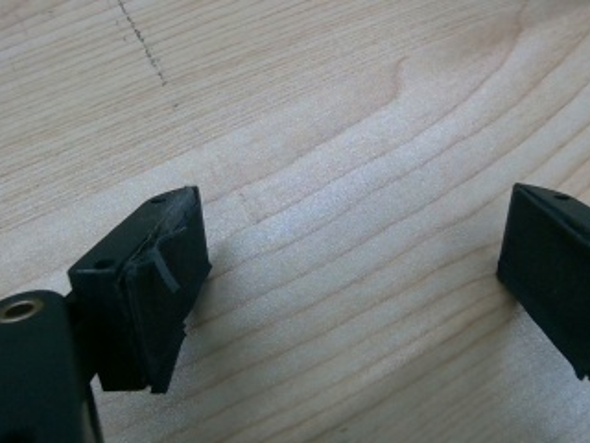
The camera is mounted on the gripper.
- What's the camera's distance to the point at (x=496, y=320)? A rough figure will do. Don't use digits.
- Ten centimetres.
- How far is the point at (x=388, y=161) from where the picture was taken? A rough figure will do. Don't use digits.
- Thirteen centimetres.
- I wonder if the point at (x=93, y=290) is further away from the camera than the point at (x=461, y=71).
- No.
- Work out which of the point at (x=111, y=274) and the point at (x=301, y=233) is closer to the camera.
- The point at (x=111, y=274).
- Estimate how far from the lens the point at (x=299, y=109) is. A rough figure will do. Don't use digits.
- Fourteen centimetres.
- Measure the point at (x=388, y=161) to the point at (x=496, y=320), straight line. A rough figure will do. Don't use digits.
- Six centimetres.
- Report the point-to-point distance between the point at (x=301, y=233) and the point at (x=299, y=109). A rough figure will do. Don't use digits.
- Five centimetres.
